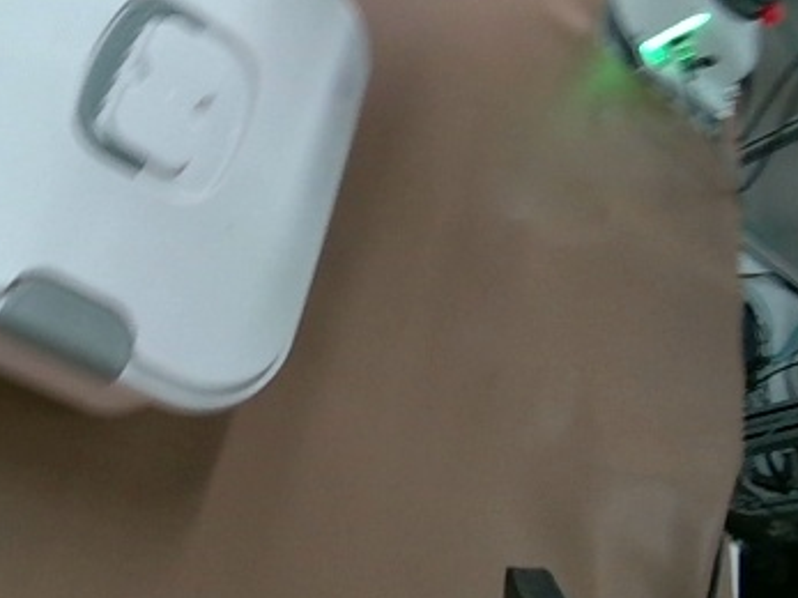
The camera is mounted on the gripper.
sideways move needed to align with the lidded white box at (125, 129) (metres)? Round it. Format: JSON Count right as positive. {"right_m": -0.09}
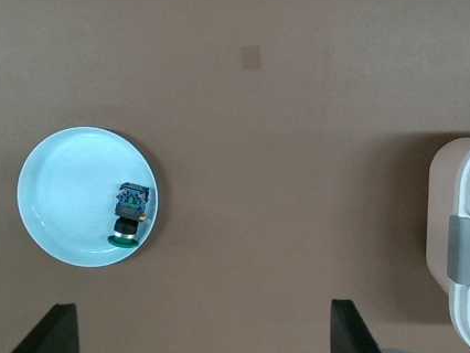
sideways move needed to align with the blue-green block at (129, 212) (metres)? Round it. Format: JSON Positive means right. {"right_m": -0.12}
